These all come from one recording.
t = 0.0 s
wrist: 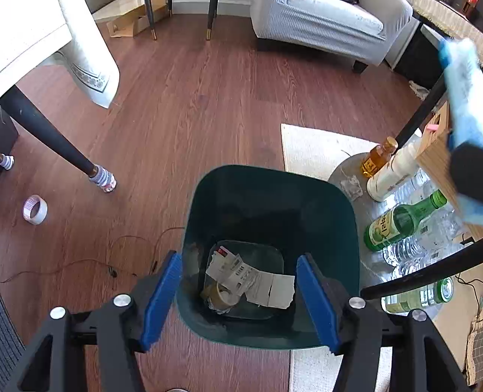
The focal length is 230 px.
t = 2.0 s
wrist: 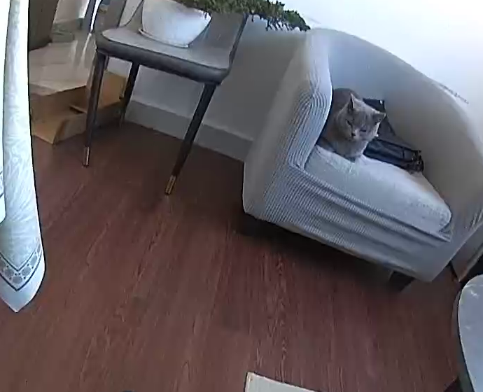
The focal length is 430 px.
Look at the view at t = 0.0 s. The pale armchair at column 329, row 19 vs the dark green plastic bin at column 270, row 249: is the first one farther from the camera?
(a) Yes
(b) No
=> a
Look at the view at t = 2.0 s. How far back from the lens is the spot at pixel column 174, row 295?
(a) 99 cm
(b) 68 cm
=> a
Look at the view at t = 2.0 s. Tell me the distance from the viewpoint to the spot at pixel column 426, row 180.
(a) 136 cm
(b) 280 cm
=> a
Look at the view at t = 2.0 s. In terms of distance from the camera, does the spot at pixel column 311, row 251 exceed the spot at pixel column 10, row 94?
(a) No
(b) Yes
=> b
